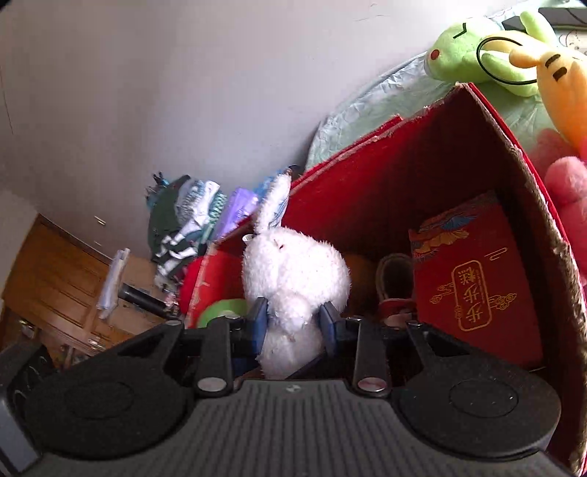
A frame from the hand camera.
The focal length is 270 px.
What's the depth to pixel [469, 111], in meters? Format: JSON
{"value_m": 0.123}
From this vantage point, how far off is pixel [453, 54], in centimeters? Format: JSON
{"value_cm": 22.9}
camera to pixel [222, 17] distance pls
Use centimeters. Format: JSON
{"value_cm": 40.6}
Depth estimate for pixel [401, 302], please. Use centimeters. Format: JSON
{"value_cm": 18.2}
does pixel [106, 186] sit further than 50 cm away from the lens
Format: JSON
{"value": true}
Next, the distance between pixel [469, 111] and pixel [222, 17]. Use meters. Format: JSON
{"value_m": 0.533}
